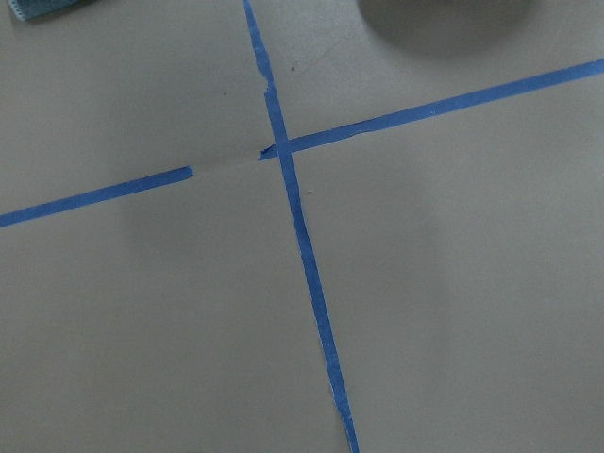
### How far back from the lens is pixel (21, 152) (centimetres)?
34.4 cm.

### What's the camera's distance to pixel (585, 136) (centimetres)?
31.0 cm.

### Tell me the distance between pixel (21, 152) and pixel (558, 298). Report lengths in centimetres.
41.8 cm.

### How far from the camera would you say pixel (395, 237) is (centimetres)?
31.7 cm.

